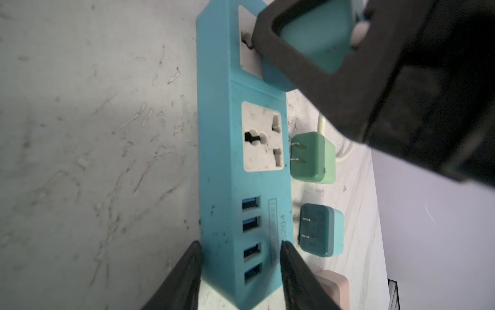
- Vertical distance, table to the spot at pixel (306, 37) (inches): 2.3
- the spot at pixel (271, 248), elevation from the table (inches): 1.2
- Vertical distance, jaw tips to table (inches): 0.8
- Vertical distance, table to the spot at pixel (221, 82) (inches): 0.9
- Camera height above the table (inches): 3.7
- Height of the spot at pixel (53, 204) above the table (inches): 0.0
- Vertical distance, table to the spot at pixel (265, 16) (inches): 1.7
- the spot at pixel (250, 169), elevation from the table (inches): 1.2
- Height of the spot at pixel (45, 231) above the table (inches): 0.0
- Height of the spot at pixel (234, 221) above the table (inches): 1.1
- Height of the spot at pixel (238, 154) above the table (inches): 1.2
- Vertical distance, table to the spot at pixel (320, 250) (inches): 0.8
